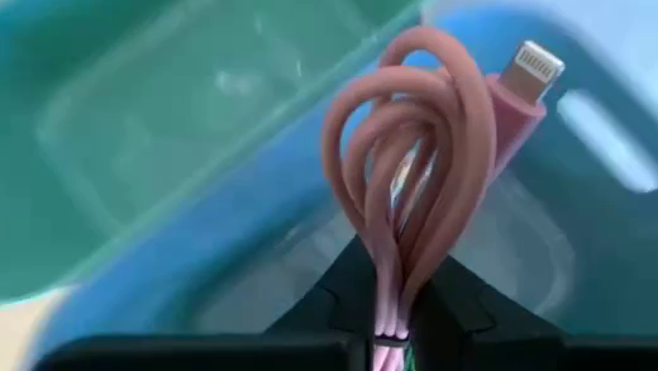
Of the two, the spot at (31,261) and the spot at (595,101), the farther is the spot at (31,261).
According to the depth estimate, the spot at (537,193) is 25.0 centimeters from the camera.
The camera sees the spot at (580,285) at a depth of 24.0 centimeters.
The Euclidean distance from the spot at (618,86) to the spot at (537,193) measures 9.9 centimeters.
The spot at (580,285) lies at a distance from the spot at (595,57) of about 14.4 centimeters.
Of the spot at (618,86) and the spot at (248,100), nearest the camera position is the spot at (618,86).
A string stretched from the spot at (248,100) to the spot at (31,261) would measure 15.4 centimeters.
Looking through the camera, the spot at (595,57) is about 16.2 centimeters away.
